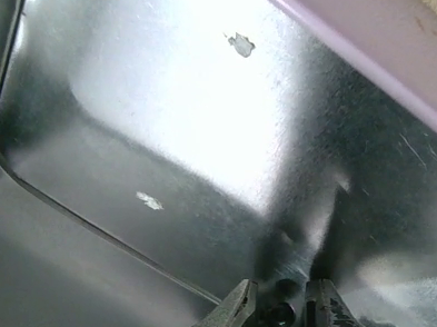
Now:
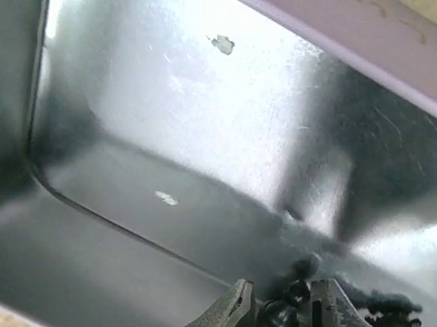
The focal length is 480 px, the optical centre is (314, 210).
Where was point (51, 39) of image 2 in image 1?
[33, 7]
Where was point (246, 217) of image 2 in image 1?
[237, 231]
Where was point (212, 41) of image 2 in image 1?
[229, 40]
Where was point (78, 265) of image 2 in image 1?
[40, 266]
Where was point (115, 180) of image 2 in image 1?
[91, 174]
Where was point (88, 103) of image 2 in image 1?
[69, 85]
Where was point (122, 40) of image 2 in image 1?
[121, 21]
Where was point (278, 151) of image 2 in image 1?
[285, 168]
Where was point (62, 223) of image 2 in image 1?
[25, 214]
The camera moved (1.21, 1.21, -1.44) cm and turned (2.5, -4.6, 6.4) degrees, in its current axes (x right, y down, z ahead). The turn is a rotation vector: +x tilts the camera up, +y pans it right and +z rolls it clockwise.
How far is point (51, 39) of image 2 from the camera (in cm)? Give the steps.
Same point in image 1: (33, 7)
Lens distortion: small
Corrected for the turn = (33, 7) rotated by (-2.5, 4.6, -6.4) degrees = (68, 68)
Parallax in y = 68 - 39 = 29 px
Pixels from centre = 68 - 210 = -142 px
Depth = (focal length * move down - pixels from centre * move ahead) / parallax = (480 * 1.21 - (-142) * (-1.44)) / 29 = (580.8 - 204.48) / 29 = 376.32 / 29 = 13.0 cm
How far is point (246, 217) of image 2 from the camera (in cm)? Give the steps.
Same point in image 1: (237, 231)
Lens distortion: small
Corrected for the turn = (237, 231) rotated by (-2.5, 4.6, -6.4) degrees = (280, 258)
Parallax in y = 258 - 217 = 41 px
Pixels from centre = 258 - 210 = 48 px
Depth = (focal length * move down - pixels from centre * move ahead) / parallax = (480 * 1.21 - 48 * (-1.44)) / 41 = (580.8 - (-69.12)) / 41 = 649.92 / 41 = 15.9 cm
